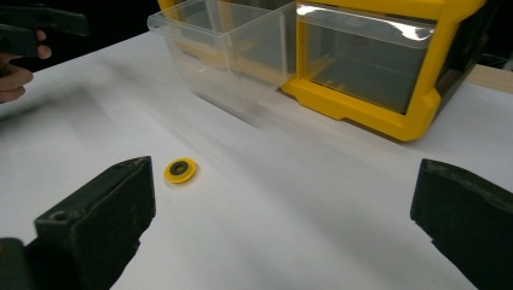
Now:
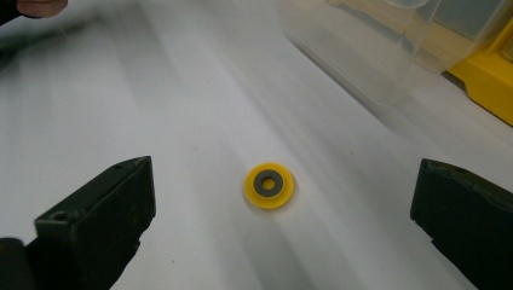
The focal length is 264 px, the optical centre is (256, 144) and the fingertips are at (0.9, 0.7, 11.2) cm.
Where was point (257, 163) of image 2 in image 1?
[172, 159]
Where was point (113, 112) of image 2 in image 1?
[64, 156]
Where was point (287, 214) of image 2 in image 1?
[193, 184]
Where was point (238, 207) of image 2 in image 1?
[159, 185]
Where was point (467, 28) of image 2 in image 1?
[275, 64]
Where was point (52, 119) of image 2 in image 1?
[12, 170]
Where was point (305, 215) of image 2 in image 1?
[205, 182]
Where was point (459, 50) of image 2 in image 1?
[280, 77]
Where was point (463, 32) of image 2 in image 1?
[276, 66]
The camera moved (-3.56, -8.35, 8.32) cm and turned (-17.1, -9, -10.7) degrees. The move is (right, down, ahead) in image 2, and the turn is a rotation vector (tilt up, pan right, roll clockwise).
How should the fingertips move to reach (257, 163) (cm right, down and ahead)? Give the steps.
Match in image 1: (172, 159)
Lens distortion: small
With the camera's turn undone = (172, 159) rotated by (17.1, 9, 10.7) degrees = (220, 68)
Parallax in y = 68 - 163 = -95 px
Pixels from centre = 68 - 144 = -76 px
Depth = (focal length × move down - pixels from centre × move ahead) / parallax = (264 × (-8.35) - (-76) × 8.32) / (-95) = (-2204.4 - (-632.32)) / (-95) = -1572.08 / (-95) = 16.5 cm
Right of the camera = (x - centre x) × depth / focal length = (257 - 256) × 16.5 / 264 = 0.1 cm
Down from the camera = (y - centre y) × depth / focal length = (163 - 144) × 16.5 / 264 = 1.2 cm
From the fingertips = (right, down, depth) - fingertips = (0.1, 1.2, 16.5) - (0.9, 0.7, 11.2) = (-0.8, 0.5, 5.3) cm
If I closed now, would that point be between the fingertips? no
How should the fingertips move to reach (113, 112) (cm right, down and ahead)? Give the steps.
Match in image 1: (64, 156)
Lens distortion: small
With the camera's turn undone = (64, 156) rotated by (17.1, 9, 10.7) degrees = (122, 48)
Parallax in y = 48 - 112 = -64 px
Pixels from centre = 48 - 144 = -96 px
Depth = (focal length × move down - pixels from centre × move ahead) / parallax = (264 × (-8.35) - (-96) × 8.32) / (-64) = (-2204.4 - (-798.72)) / (-64) = -1405.68 / (-64) = 22.0 cm
Right of the camera = (x - centre x) × depth / focal length = (113 - 256) × 22.0 / 264 = -11.9 cm
Down from the camera = (y - centre y) × depth / focal length = (112 - 144) × 22.0 / 264 = -2.7 cm
From the fingertips = (right, down, depth) - fingertips = (-11.9, -2.7, 22.0) - (0.9, 0.7, 11.2) = (-12.8, -3.4, 10.8) cm
If I closed now, would that point be between the fingertips? no
